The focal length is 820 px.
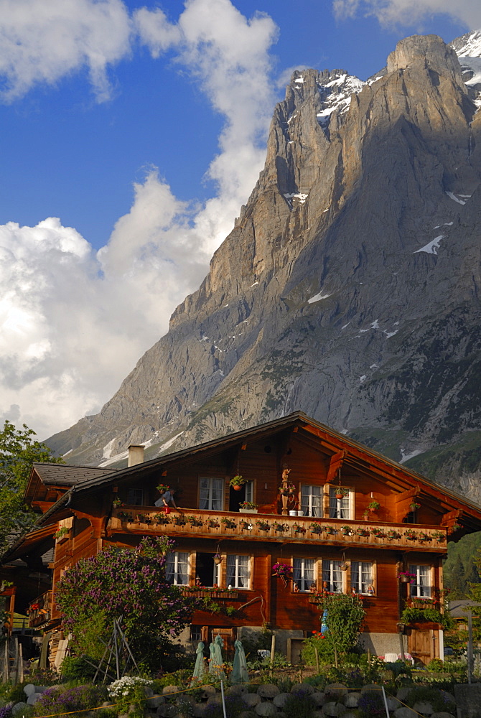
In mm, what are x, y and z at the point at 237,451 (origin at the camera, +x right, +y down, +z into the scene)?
(-114, 4203, 37062)

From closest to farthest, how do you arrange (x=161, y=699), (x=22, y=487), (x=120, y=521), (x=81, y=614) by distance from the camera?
(x=161, y=699), (x=81, y=614), (x=120, y=521), (x=22, y=487)

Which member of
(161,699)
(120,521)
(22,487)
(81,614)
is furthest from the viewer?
(22,487)

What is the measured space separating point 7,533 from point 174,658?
803 inches

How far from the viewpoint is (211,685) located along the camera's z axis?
2347cm

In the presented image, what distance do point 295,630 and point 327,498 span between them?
6172 millimetres

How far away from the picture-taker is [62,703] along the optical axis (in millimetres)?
21922

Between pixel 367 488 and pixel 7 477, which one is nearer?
pixel 367 488

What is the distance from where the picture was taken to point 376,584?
3609 cm

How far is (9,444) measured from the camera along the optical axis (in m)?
49.2

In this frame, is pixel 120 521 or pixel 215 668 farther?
pixel 120 521

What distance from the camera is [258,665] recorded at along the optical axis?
97.9ft

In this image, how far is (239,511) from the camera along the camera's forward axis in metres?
36.7

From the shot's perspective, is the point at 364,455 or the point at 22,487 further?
the point at 22,487

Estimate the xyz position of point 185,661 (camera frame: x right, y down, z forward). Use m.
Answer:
(-1.95, 10.76, 29.14)

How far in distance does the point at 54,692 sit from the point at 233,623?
12475mm

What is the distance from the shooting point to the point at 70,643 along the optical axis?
2670 centimetres

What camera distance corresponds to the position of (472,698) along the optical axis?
65.6 feet

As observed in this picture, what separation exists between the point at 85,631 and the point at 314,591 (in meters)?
12.4

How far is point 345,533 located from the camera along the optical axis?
3547 centimetres

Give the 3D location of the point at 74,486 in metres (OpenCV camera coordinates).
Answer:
(-6.58, 5.05, 32.47)

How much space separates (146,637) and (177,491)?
34.1 feet

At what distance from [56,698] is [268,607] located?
13821 mm
